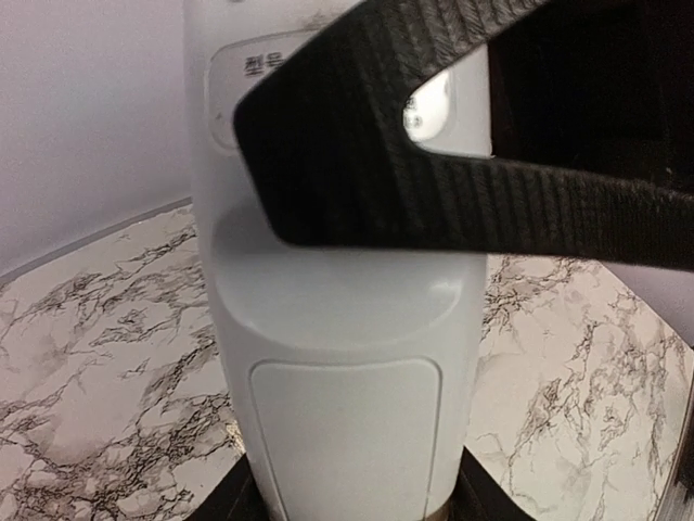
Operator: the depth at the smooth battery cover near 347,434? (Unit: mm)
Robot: 52
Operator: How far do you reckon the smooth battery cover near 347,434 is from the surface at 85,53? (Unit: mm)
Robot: 461
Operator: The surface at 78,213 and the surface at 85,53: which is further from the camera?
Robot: surface at 78,213
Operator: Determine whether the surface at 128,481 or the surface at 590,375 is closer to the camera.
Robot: surface at 128,481
